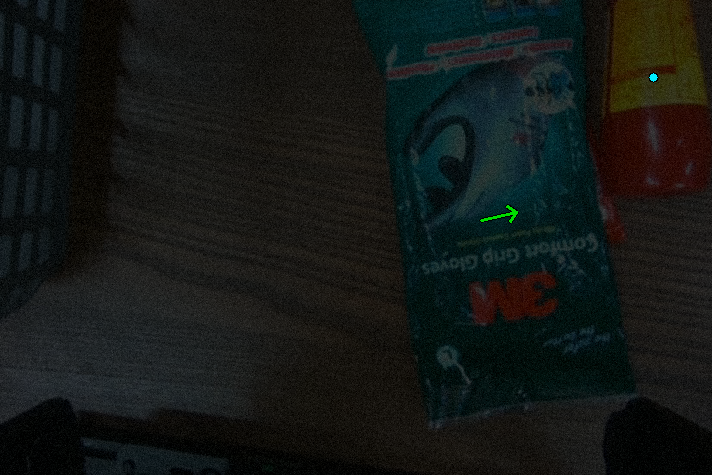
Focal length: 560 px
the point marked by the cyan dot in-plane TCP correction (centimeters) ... right: 17.4; up: 1.0
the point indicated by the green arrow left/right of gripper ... right
